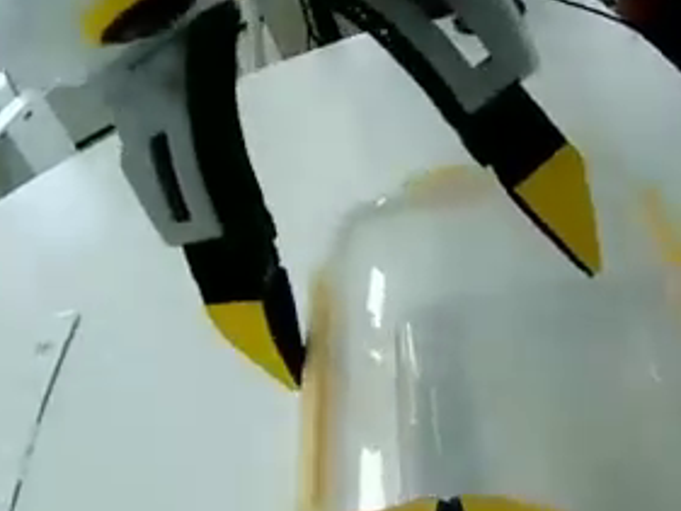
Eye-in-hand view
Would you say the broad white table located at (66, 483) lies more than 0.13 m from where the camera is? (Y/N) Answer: Y.
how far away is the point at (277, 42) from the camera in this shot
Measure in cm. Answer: 234.1 cm.
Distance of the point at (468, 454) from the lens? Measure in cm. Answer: 19.8 cm.
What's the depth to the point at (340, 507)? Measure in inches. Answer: 8.1 in.
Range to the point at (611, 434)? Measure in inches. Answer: 6.9 in.
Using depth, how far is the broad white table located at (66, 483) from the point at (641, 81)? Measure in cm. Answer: 51.4 cm.
